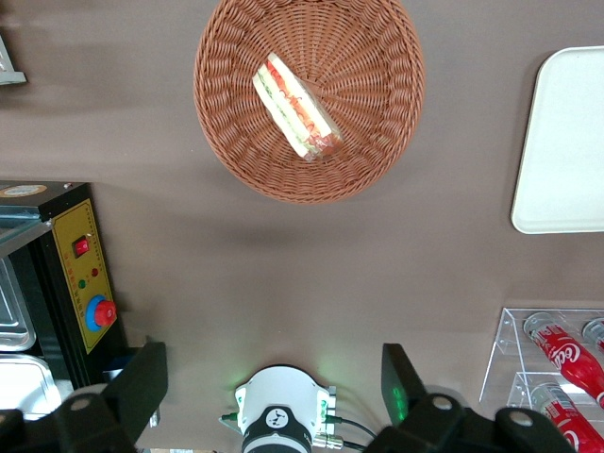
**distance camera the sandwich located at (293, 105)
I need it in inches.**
about 17 inches

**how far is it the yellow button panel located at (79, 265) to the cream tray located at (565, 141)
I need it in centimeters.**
about 74 centimeters

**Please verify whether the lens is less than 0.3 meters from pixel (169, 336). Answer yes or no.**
no

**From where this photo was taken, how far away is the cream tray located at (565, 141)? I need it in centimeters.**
about 53 centimeters

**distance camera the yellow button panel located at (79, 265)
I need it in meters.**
about 0.55 meters

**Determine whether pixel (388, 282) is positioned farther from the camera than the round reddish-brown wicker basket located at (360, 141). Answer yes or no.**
yes

